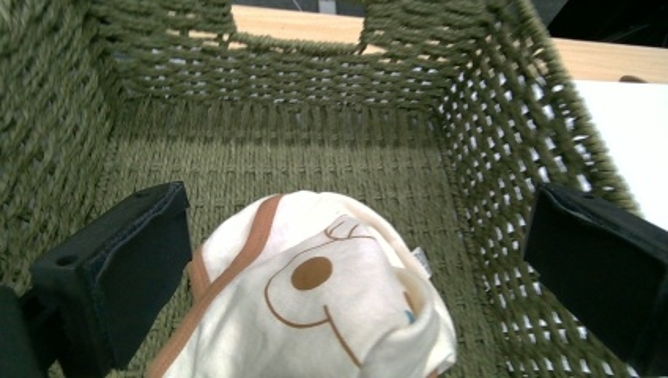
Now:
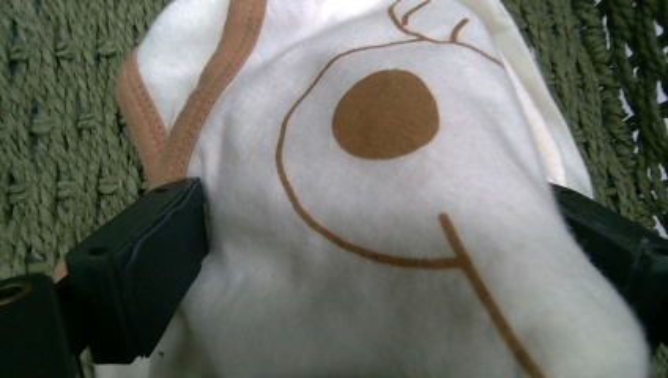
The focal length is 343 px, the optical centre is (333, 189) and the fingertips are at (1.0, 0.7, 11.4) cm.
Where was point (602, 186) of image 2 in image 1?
[474, 334]
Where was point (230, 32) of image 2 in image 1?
[250, 242]
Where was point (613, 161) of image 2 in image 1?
[481, 317]
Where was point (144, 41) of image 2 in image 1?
[208, 238]
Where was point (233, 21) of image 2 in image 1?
[252, 237]
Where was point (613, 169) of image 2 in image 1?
[480, 322]
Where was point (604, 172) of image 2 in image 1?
[475, 324]
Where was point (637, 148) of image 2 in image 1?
[492, 310]
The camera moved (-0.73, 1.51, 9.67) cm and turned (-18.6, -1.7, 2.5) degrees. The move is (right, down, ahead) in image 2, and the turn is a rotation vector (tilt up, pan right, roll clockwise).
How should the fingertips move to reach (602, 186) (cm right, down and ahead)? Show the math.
Same point in image 1: (474, 334)
Lens distortion: small
Corrected for the turn = (474, 334) rotated by (18.6, 1.7, -2.5) degrees = (479, 210)
Shift in x = 479 - 602 = -123 px
Pixels from centre = 479 - 333 = 146 px
Depth = (focal length * move right - pixels from centre * move ahead) / shift = (343 * (-0.73) - 146 * 9.67) / (-123) = (-250.39 - 1411.82) / (-123) = -1662.21 / (-123) = 13.5 cm
Right of the camera = (x - centre x) * depth / focal length = (602 - 333) * 13.5 / 343 = 10.6 cm
Down from the camera = (y - centre y) * depth / focal length = (186 - 189) * 13.5 / 343 = -0.1 cm
Offset = (right, down, depth) - fingertips = (10.6, -0.1, 13.5) - (1.0, 0.7, 11.4) = (9.6, -0.8, 2.1) cm
Is that point where the fingertips would close? no
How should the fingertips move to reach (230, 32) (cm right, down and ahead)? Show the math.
Same point in image 1: (250, 242)
Lens distortion: small
Corrected for the turn = (250, 242) rotated by (18.6, 1.7, -2.5) degrees = (261, 133)
Shift in y = 133 - 32 = 101 px
Pixels from centre = 133 - 189 = -56 px
Depth = (focal length * move down - pixels from centre * move ahead) / shift = (343 * 1.51 - (-56) * 9.67) / 101 = (517.93 - (-541.52)) / 101 = 1059.45 / 101 = 10.5 cm
Right of the camera = (x - centre x) * depth / focal length = (230 - 333) * 10.5 / 343 = -3.2 cm
Down from the camera = (y - centre y) * depth / focal length = (32 - 189) * 10.5 / 343 = -4.8 cm
Offset = (right, down, depth) - fingertips = (-3.2, -4.8, 10.5) - (1.0, 0.7, 11.4) = (-4.2, -5.5, -0.9) cm
Is that point where the fingertips would close? no
